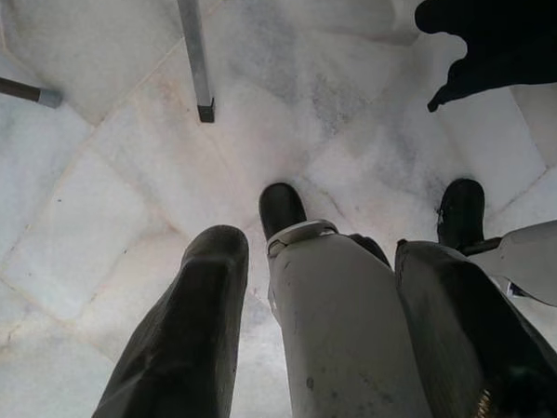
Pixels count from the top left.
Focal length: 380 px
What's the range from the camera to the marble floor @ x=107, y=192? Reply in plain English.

Depth: 62.0 cm.

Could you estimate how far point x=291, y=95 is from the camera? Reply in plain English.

Somewhere near 61.0 cm.

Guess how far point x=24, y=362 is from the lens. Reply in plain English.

65.6 cm from the camera.

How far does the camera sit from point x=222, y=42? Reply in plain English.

That's 59.5 cm.

